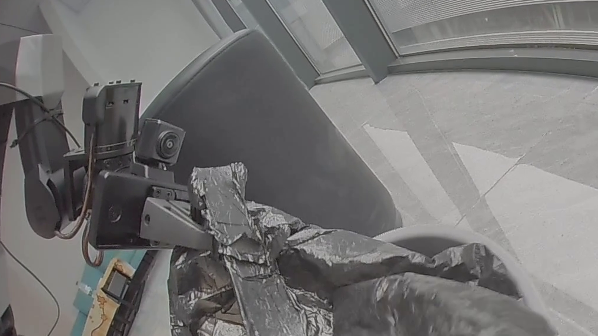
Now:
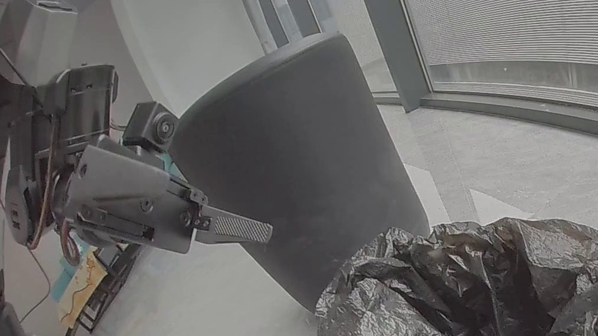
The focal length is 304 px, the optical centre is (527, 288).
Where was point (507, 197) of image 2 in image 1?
[477, 158]
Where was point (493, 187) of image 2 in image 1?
[462, 149]
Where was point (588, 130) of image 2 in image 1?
[563, 72]
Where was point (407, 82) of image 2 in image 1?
[371, 53]
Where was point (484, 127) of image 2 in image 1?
[453, 86]
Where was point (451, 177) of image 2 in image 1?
[420, 145]
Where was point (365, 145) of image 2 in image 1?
[296, 138]
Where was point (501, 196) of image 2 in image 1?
[472, 157]
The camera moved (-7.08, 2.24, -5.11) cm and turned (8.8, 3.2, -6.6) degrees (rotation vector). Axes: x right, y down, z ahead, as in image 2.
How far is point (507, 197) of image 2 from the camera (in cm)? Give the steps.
In image 1: (477, 158)
Lens distortion: too large to triangulate
Estimated depth ~ 71.8 cm
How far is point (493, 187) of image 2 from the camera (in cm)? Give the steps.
In image 1: (462, 149)
Lens distortion: too large to triangulate
Estimated depth ~ 75.6 cm
